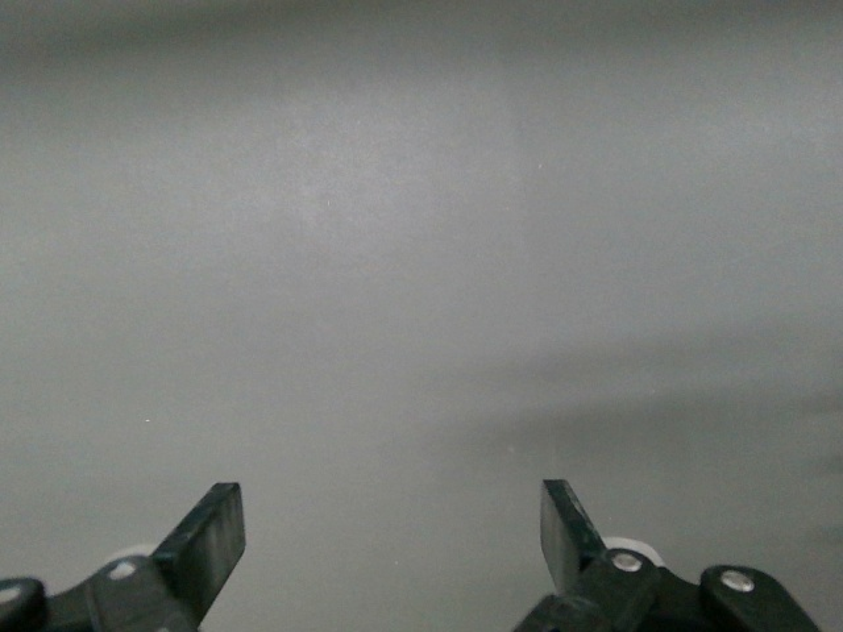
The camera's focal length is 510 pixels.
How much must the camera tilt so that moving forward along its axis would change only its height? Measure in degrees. 8
